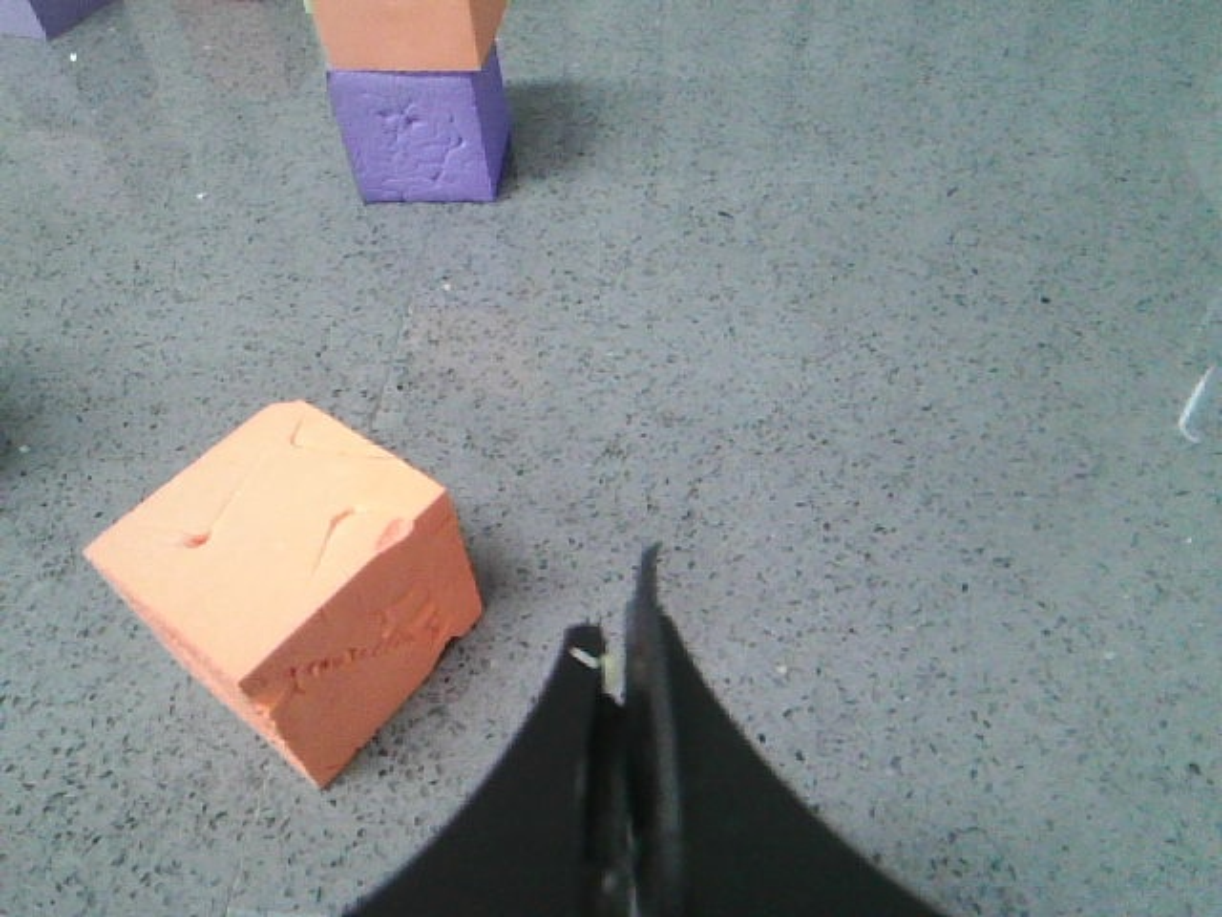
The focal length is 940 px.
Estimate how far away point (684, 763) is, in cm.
8.1
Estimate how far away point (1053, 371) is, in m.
0.32
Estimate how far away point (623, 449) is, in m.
0.31
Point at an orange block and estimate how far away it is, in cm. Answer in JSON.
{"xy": [363, 33], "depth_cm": 35.3}
